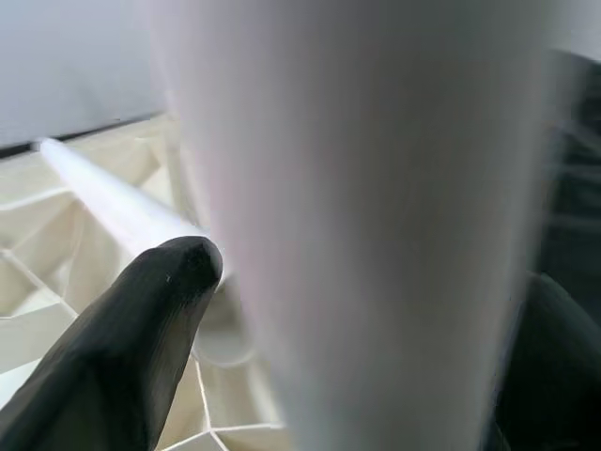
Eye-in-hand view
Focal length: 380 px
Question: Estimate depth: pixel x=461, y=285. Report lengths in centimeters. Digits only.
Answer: 6

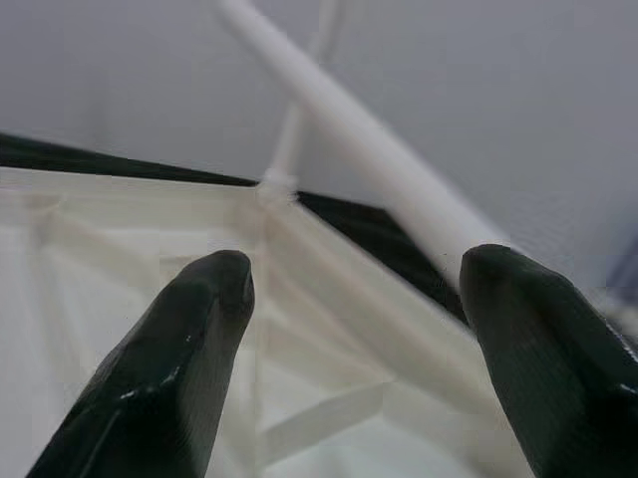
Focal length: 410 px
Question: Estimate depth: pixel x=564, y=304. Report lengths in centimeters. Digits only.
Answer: 7

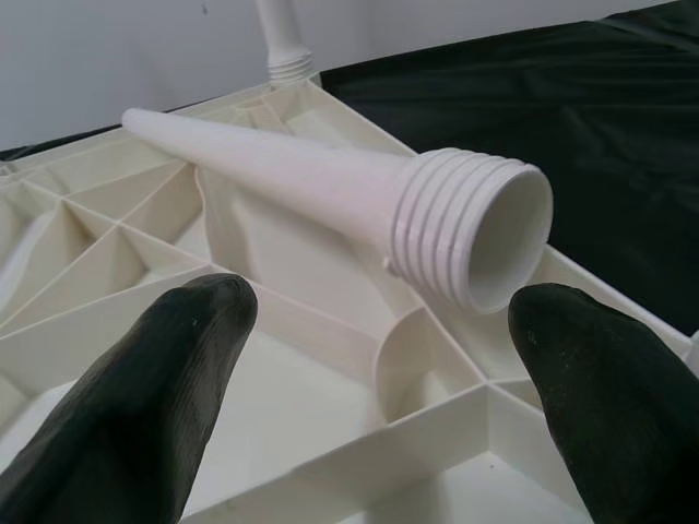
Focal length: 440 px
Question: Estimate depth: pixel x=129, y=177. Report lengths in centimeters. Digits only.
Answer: 32

